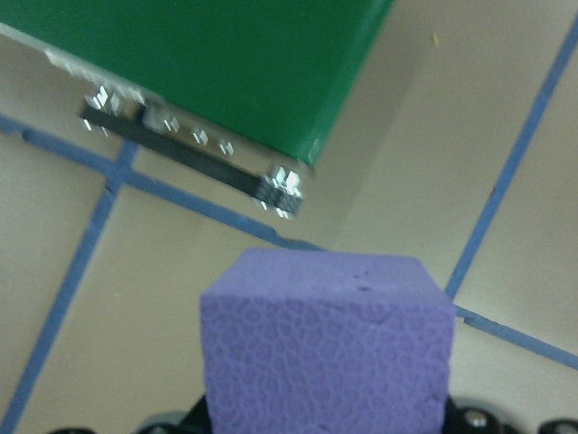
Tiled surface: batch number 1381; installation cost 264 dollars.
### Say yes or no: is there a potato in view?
No, there isn't one.

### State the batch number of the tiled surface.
The batch number of the tiled surface is 1381.

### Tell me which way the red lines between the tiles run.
The lines between the tiles are blue, not red, and they run diagonally across the photo.

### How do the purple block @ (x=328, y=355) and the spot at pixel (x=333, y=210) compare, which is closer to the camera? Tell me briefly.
Looks like the purple block @ (x=328, y=355).

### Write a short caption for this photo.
Wrist camera view above a tiled surface

